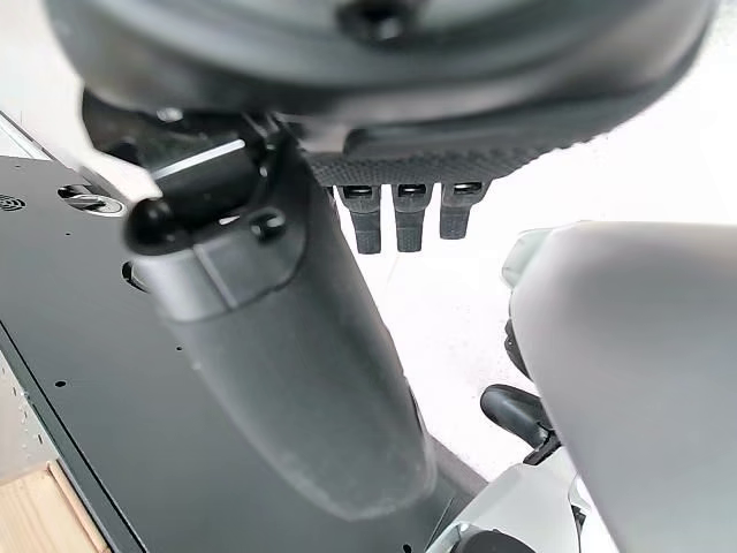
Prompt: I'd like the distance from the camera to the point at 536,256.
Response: ~14.0 cm

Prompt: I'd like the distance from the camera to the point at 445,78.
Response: ~4.6 cm

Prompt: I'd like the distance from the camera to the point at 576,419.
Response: ~7.4 cm

